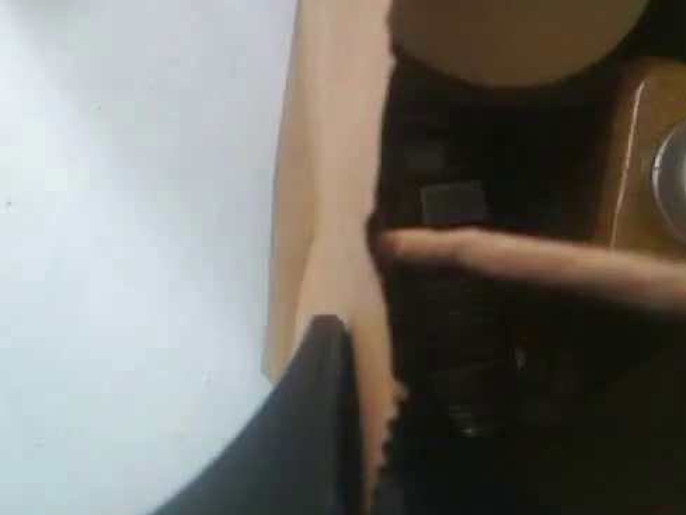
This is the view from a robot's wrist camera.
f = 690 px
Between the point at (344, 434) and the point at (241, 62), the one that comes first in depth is the point at (344, 434).
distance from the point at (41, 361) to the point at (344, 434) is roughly 28.0 cm
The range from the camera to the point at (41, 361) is 33.2 cm.
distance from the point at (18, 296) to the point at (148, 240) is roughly 6.3 cm
